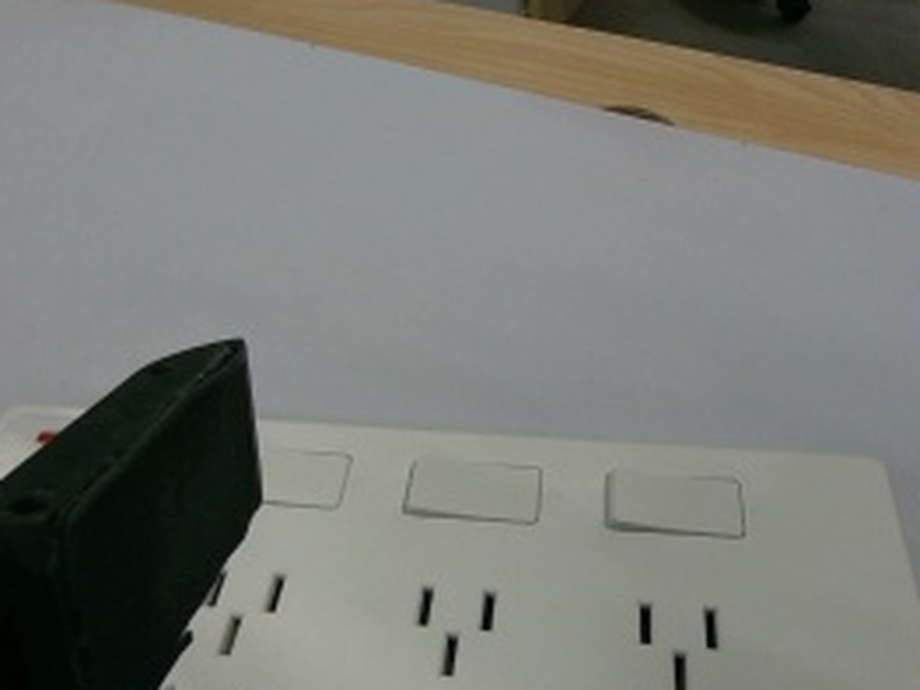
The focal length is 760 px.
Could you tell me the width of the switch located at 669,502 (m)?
0.013 metres
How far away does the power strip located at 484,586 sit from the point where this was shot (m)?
0.155 metres
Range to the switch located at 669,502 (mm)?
165 millimetres
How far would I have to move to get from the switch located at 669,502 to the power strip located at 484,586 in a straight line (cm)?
4.3 centimetres
